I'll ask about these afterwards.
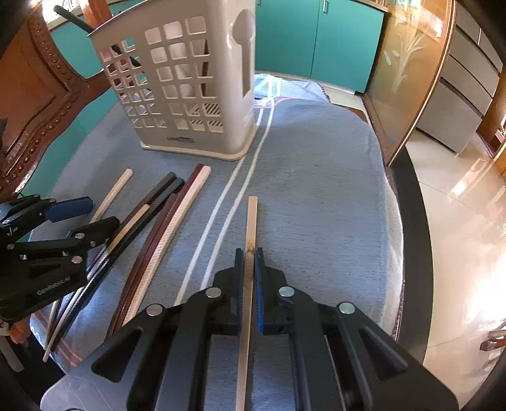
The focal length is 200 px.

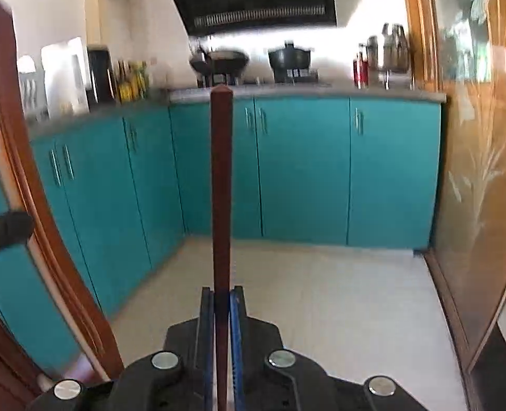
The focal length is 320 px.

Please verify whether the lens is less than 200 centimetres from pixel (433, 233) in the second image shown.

yes

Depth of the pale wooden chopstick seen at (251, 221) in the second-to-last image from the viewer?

13.9 centimetres

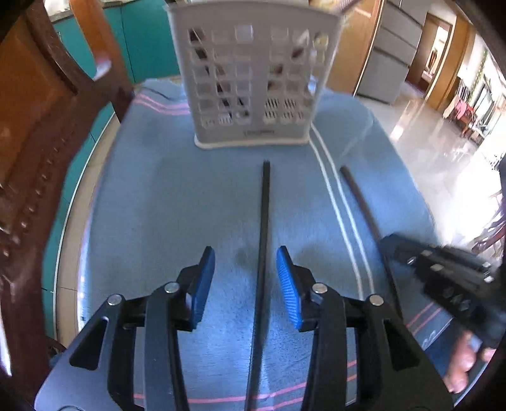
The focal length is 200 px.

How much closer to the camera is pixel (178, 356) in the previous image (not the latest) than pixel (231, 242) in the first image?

5.8 centimetres

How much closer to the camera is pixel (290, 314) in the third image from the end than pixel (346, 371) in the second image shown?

82.4 centimetres

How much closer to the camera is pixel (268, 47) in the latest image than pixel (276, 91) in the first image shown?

12.7 centimetres

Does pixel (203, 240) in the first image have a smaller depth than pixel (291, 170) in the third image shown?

yes

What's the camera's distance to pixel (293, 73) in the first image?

117.0 centimetres

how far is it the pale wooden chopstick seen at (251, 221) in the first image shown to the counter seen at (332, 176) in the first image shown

8.2 centimetres

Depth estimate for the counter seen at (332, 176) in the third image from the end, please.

15.8 centimetres

